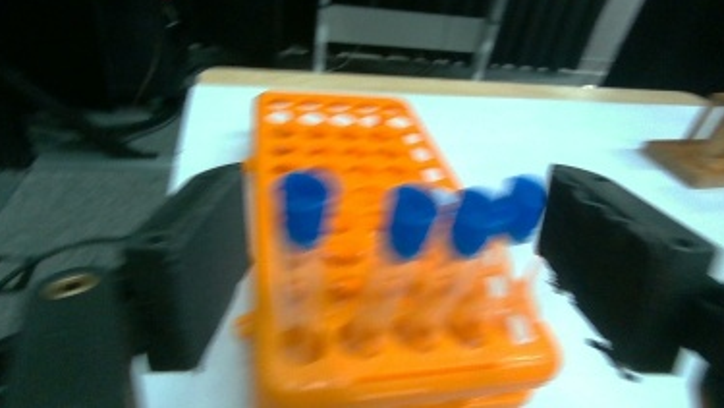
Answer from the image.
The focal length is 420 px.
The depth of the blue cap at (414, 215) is 12 centimeters.
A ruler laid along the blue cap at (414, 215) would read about 2 centimeters.
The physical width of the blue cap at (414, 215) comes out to 1 centimeter.
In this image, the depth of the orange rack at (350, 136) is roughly 29 centimeters.
